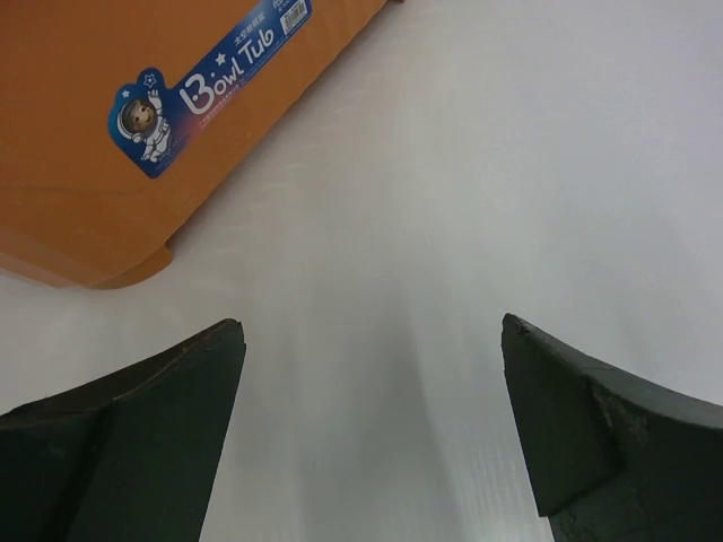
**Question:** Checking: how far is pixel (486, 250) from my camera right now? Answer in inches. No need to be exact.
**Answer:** Approximately 9 in

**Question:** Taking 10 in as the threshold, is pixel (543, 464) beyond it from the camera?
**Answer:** No

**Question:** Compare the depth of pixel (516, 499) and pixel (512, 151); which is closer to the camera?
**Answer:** Pixel (516, 499)

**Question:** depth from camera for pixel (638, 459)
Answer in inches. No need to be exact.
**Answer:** Approximately 3 in

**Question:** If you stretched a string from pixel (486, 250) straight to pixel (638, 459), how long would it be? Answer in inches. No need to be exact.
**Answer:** Approximately 7 in

